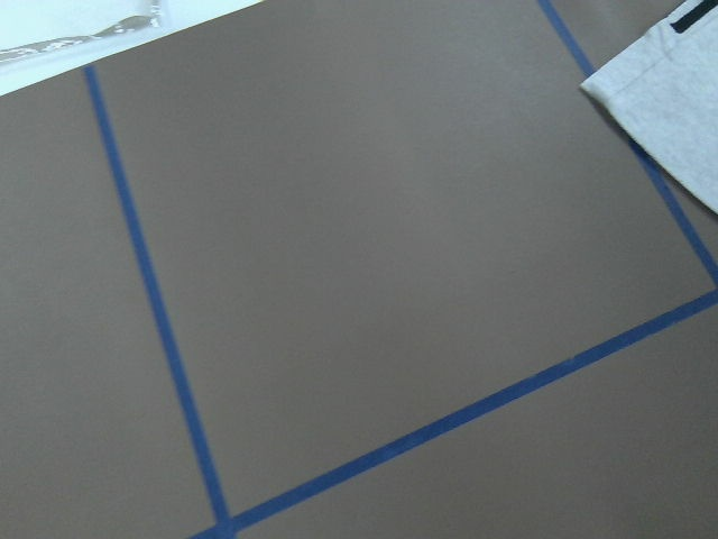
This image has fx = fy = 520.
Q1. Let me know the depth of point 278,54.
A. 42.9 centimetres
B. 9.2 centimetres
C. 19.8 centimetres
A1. A.

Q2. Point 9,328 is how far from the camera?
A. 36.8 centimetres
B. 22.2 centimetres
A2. A.

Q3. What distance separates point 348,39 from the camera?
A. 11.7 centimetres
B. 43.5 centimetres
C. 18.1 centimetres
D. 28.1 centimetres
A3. B.

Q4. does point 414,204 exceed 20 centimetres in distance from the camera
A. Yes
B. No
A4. A.

